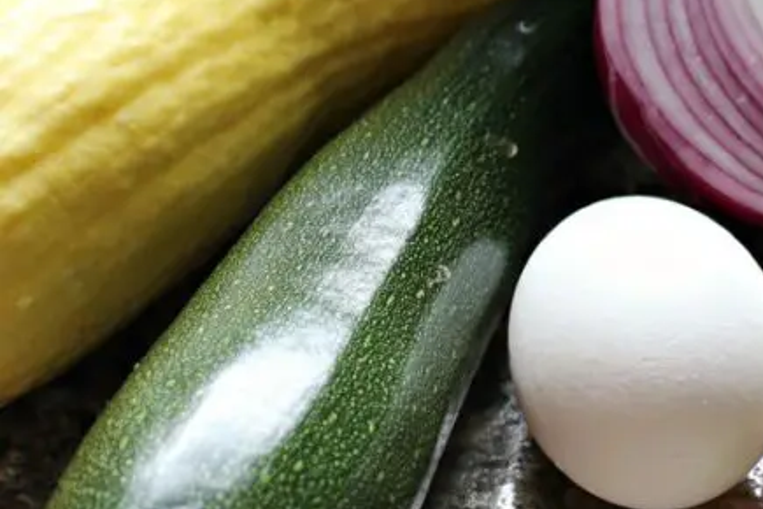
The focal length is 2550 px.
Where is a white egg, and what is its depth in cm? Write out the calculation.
Location: (649, 353)
Edge pixels: (600, 202), (691, 504)
Apparent size = sqrt((691 - 600)^2 + (504 - 202)^2) = 315 px
Real size: about 5.4 cm
Depth = focal length * real size / apparent size = 2550 * 5.4 / 315 = 43.7 cm
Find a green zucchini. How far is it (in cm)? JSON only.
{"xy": [300, 404], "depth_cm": 41.9}
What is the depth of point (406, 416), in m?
0.432
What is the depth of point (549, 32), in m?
0.527
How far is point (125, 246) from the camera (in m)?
0.466
